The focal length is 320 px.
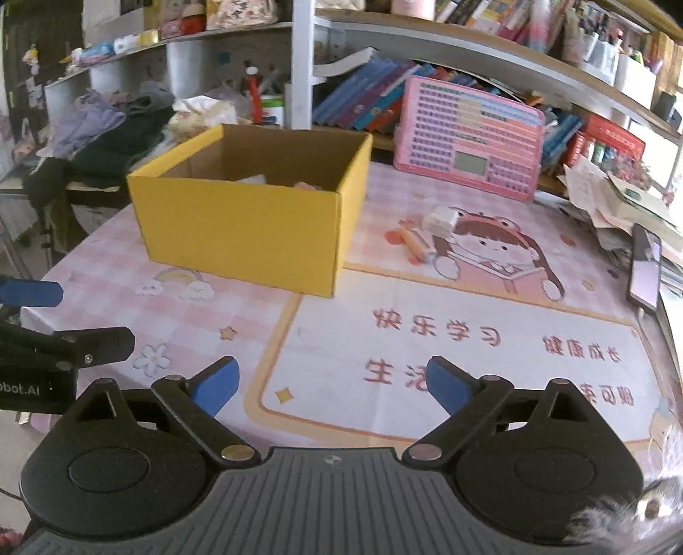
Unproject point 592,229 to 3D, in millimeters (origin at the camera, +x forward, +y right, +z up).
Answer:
(532, 589, 123)

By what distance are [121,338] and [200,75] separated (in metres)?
0.986

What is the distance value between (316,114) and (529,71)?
60.1 cm

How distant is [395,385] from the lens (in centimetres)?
25.8

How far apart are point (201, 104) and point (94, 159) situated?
0.260 m

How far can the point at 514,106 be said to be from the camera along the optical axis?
0.521m

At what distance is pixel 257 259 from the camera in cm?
31.6

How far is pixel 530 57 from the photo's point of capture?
43.4 centimetres

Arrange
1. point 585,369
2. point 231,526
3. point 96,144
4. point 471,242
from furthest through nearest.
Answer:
1. point 96,144
2. point 471,242
3. point 585,369
4. point 231,526

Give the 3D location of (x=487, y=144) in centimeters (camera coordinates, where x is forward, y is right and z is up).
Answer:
(56.3, 32.5, 29.3)

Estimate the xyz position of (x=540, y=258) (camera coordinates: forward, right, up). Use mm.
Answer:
(422, 328, 41)

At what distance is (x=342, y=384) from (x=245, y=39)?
1.037 metres

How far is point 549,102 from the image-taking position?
54.5cm

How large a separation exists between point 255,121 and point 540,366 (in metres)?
0.737

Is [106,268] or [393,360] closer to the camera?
[393,360]

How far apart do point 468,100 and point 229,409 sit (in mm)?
685

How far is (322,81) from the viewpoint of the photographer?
25.41 inches

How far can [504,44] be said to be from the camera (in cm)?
43.6

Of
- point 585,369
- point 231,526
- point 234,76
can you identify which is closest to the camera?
point 231,526

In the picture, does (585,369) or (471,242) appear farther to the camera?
(471,242)

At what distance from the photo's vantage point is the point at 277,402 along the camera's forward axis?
0.787ft

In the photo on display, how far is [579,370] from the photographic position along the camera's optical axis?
26.5 centimetres

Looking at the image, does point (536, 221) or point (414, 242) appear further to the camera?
point (536, 221)
